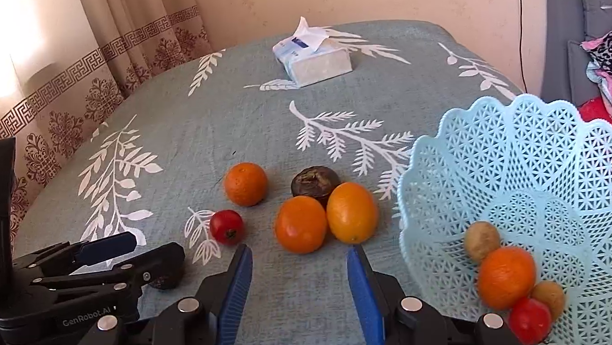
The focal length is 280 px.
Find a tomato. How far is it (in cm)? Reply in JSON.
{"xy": [225, 223], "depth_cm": 21.2}
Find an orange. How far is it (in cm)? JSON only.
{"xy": [351, 211], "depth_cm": 18.4}
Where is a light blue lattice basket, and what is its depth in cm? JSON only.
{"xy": [498, 157], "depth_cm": 18.7}
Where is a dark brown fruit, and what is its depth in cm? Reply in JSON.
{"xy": [316, 182], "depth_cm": 22.1}
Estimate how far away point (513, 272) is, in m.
0.111
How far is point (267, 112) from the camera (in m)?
0.362
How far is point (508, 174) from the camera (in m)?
0.183
